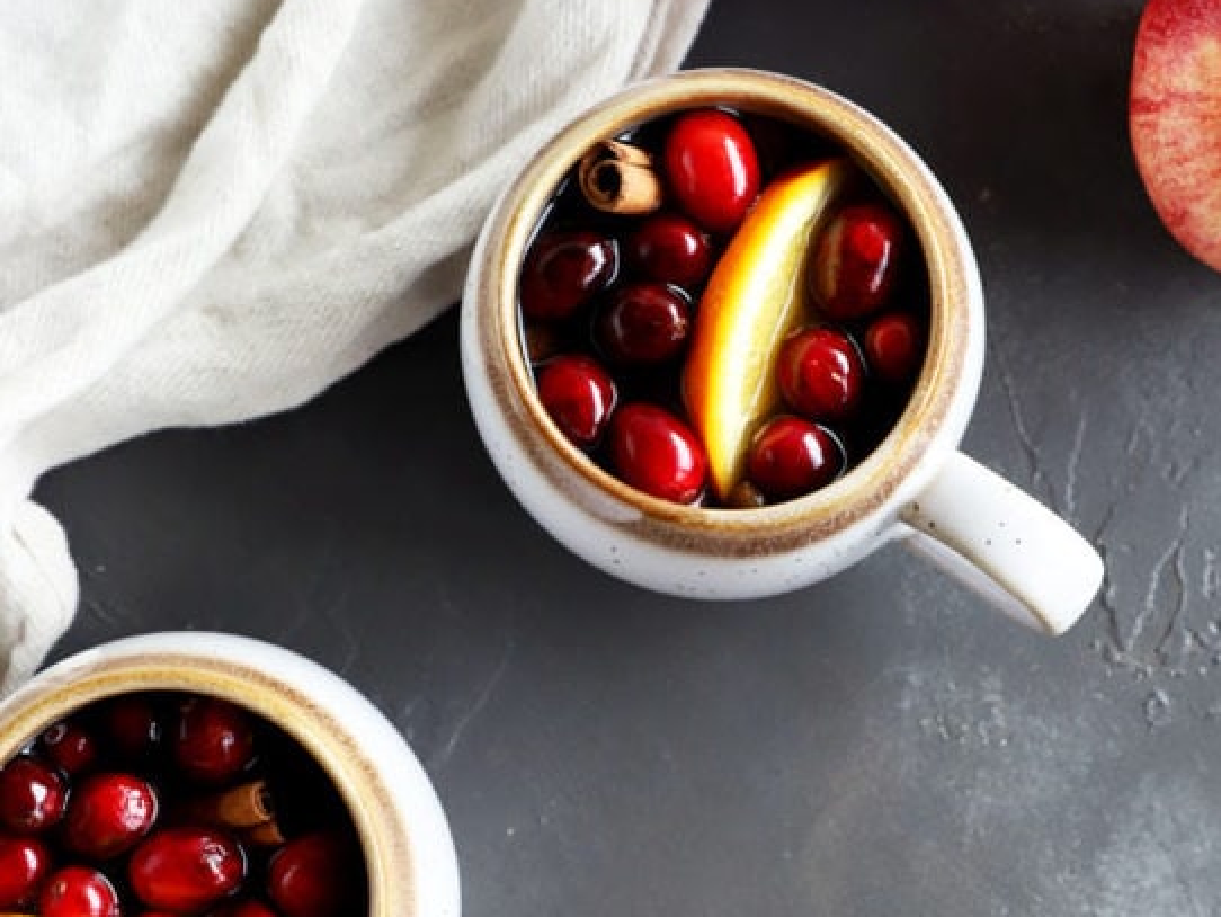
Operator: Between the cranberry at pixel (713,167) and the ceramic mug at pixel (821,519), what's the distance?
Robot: 63 millimeters
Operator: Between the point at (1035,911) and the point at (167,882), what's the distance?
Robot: 156 millimeters
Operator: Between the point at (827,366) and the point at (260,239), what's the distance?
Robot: 112 millimeters
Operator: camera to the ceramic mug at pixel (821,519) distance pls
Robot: 540 millimeters
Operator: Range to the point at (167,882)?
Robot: 551 millimeters
